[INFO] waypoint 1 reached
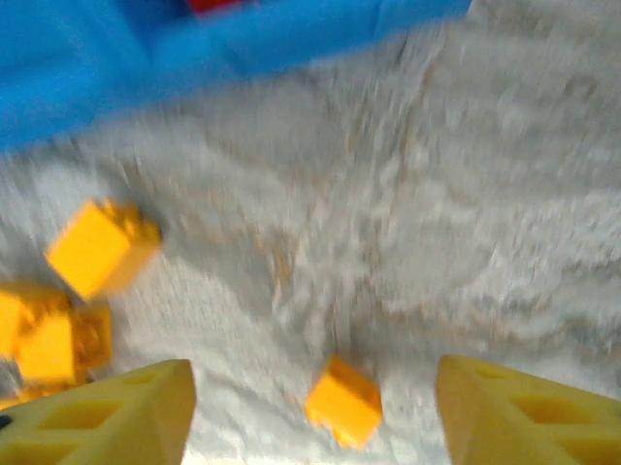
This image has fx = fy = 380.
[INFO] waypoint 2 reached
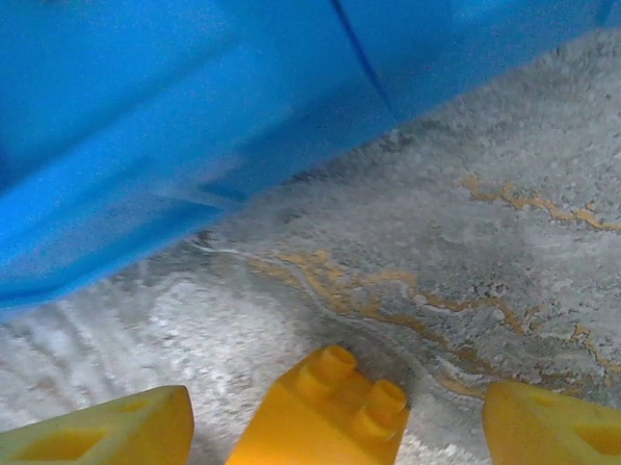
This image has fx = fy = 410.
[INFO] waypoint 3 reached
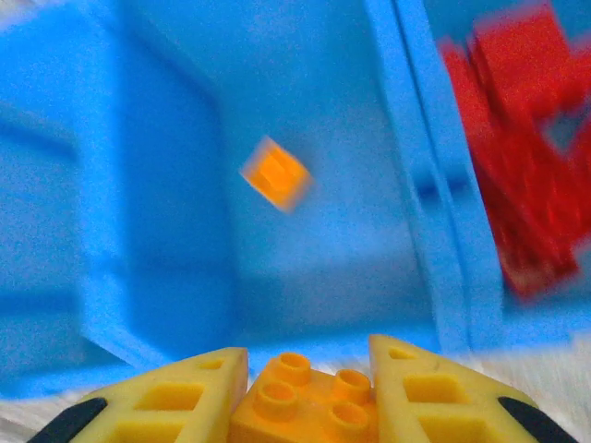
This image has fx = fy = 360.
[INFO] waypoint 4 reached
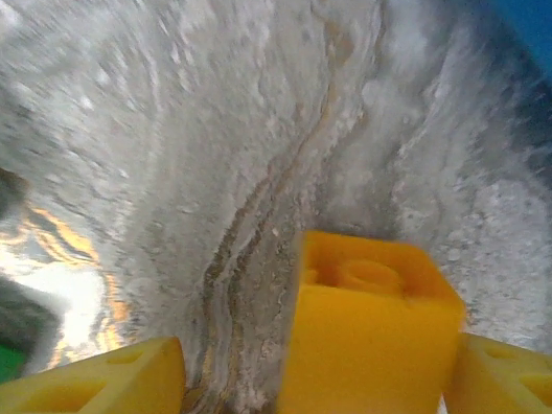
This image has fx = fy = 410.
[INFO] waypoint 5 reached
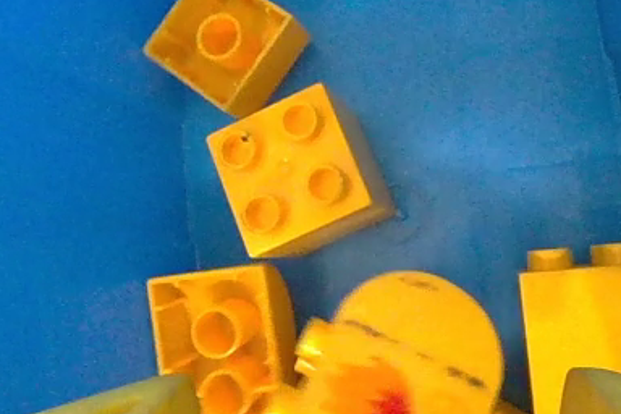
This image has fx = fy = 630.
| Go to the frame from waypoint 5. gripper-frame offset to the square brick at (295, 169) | Left by 19 mm, then up by 9 mm, then forward by 62 mm |
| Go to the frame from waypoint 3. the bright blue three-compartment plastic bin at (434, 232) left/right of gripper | Right |
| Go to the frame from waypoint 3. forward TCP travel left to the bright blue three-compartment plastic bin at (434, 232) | 36 mm |
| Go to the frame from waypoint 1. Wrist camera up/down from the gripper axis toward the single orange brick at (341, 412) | Down |
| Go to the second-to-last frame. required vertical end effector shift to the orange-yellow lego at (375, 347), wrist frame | Up by 12 mm |
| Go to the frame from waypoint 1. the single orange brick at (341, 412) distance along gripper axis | 50 mm |
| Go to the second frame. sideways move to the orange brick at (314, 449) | Left by 6 mm |
